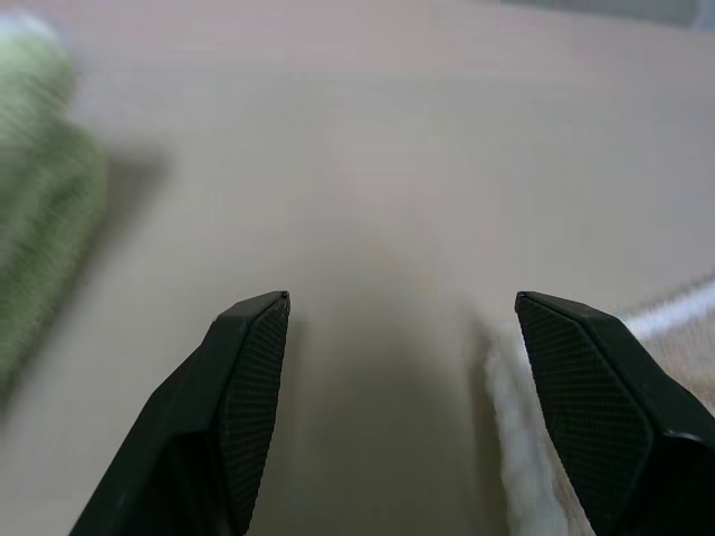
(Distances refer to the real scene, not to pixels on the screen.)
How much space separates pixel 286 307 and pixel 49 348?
0.205ft

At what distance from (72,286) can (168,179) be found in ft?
0.16

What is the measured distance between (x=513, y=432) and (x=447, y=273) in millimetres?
58

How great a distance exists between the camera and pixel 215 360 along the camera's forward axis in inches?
2.69

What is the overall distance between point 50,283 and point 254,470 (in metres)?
0.08

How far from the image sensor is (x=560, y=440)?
81 mm

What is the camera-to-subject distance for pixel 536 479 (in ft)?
0.33

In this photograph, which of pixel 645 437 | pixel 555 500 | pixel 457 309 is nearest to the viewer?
pixel 645 437

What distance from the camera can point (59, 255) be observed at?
116 millimetres

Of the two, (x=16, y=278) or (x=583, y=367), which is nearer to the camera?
(x=583, y=367)

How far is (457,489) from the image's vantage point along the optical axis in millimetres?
100

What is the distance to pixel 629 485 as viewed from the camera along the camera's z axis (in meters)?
0.06

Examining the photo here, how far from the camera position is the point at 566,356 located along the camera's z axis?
0.08m

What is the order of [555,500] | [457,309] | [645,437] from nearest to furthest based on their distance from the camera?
[645,437], [555,500], [457,309]

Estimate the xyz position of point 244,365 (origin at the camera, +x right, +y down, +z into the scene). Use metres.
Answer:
(-0.018, 0.015, 0.070)

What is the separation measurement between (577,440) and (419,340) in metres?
0.06

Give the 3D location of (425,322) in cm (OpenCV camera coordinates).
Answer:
(2.1, 1.6, 13.6)

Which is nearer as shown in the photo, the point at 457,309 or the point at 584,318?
the point at 584,318

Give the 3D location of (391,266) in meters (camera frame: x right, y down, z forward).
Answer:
(0.011, -0.001, 0.148)

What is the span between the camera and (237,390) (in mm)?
67

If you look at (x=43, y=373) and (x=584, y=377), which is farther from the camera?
(x=43, y=373)

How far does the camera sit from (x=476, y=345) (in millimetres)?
133

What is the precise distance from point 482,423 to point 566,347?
0.04 meters
